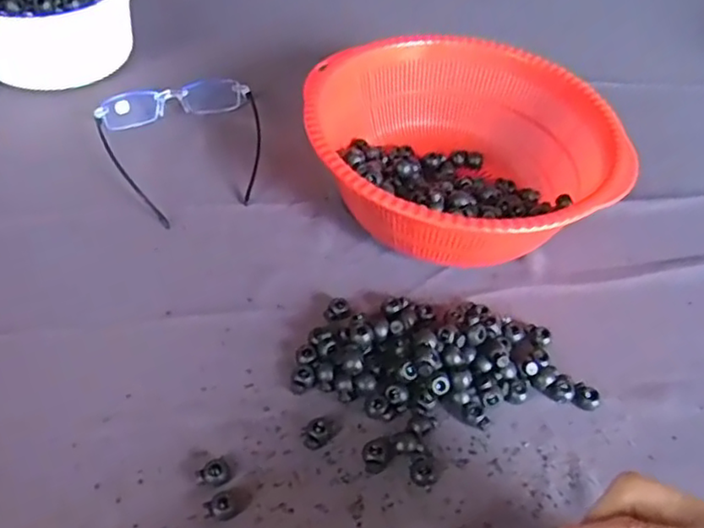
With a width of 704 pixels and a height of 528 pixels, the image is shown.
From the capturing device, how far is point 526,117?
0.585 meters

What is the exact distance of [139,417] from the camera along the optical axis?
1.370ft

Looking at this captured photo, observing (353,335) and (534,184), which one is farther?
(534,184)

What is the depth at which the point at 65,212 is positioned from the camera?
538 mm

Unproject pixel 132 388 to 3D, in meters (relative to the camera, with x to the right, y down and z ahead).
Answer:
(-0.142, 0.080, 0.431)

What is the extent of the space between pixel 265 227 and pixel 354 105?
134 mm

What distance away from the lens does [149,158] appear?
58.0 cm

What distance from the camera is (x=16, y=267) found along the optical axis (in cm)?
49.9

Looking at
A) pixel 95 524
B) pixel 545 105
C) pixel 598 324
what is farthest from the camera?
pixel 545 105

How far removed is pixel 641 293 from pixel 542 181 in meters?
0.125

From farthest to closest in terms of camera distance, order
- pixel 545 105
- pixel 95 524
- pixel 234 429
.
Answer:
1. pixel 545 105
2. pixel 234 429
3. pixel 95 524

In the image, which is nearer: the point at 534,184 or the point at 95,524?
the point at 95,524

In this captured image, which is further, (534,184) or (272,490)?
(534,184)

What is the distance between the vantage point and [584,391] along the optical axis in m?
0.446

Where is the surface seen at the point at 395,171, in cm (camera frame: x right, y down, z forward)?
(3.3, -7.0, 51.2)

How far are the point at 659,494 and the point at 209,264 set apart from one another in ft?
1.123

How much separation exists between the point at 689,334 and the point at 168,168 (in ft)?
1.425

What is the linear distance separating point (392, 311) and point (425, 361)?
0.065 metres

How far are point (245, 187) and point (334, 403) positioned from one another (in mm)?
216

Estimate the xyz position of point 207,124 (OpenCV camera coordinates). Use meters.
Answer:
(-0.132, -0.127, 0.621)

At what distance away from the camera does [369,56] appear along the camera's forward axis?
56.3 centimetres

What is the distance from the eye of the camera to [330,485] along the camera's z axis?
0.400 m

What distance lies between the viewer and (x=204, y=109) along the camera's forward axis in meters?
0.628
